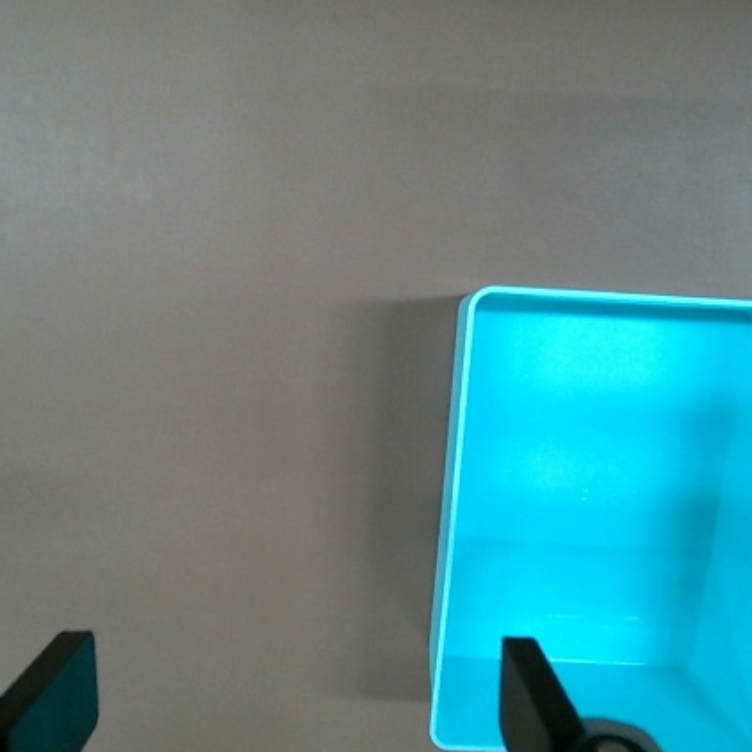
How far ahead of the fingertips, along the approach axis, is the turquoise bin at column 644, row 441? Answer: 34.4 centimetres from the fingertips.
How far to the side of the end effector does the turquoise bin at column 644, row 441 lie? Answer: About 23.2 centimetres right.
